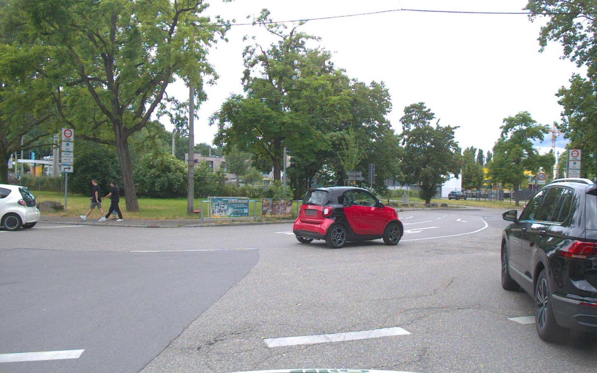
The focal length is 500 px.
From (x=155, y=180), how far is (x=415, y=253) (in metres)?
33.9

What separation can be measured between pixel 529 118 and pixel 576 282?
72594 mm

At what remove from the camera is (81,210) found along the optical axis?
25.6 metres

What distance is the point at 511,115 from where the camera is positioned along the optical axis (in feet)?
236

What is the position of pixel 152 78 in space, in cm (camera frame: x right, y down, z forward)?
(-777, -517, 2585)

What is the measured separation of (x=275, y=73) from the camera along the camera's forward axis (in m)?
30.6

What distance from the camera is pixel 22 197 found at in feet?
53.3

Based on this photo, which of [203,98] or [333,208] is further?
[203,98]

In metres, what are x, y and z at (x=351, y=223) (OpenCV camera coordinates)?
(1.22, 0.97, 12.80)

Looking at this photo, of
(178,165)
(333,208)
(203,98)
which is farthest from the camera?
(178,165)

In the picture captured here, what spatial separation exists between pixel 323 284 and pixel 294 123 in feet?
72.6

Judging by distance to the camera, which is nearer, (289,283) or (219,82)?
(289,283)

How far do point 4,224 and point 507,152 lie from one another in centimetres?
6711

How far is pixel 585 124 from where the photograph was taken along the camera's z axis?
27.1 metres

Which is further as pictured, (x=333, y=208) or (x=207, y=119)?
(x=207, y=119)

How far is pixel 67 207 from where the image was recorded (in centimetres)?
2768

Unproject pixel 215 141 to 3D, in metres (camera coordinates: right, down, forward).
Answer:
(-5.30, -2.43, 30.50)

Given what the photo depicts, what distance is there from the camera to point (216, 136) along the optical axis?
3076 centimetres

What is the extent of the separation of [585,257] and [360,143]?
139 feet

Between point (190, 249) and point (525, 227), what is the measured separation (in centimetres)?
786

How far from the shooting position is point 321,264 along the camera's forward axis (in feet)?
32.0

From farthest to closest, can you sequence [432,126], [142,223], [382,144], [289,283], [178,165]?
[432,126] → [382,144] → [178,165] → [142,223] → [289,283]

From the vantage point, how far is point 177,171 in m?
43.2
